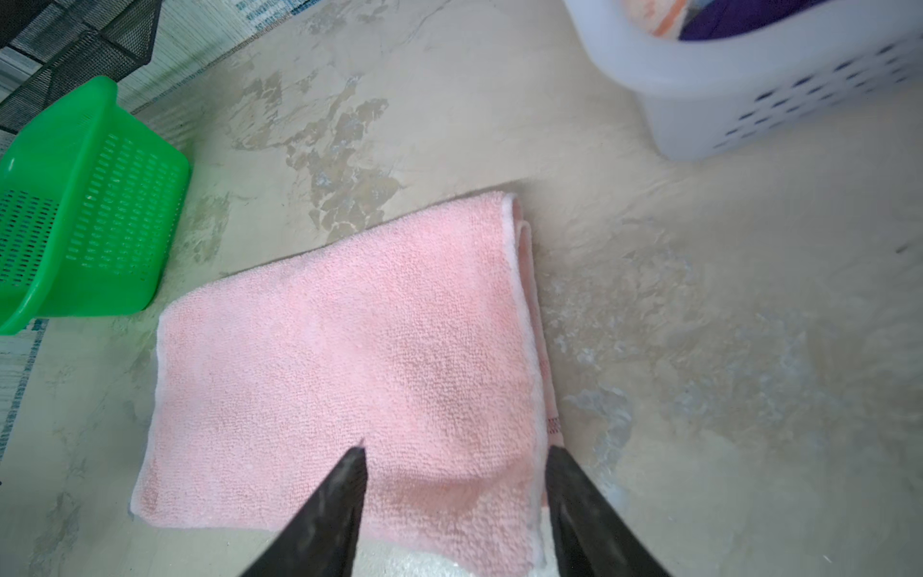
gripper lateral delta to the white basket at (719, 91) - 6.8 centimeters right
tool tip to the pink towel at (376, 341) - 12.1 centimeters
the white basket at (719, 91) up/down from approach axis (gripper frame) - 9.2 centimeters up
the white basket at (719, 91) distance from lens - 8.2 centimeters
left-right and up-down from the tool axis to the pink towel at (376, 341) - 4.8 centimeters left / 3.4 centimeters down
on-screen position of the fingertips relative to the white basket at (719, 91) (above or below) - below
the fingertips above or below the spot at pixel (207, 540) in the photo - above
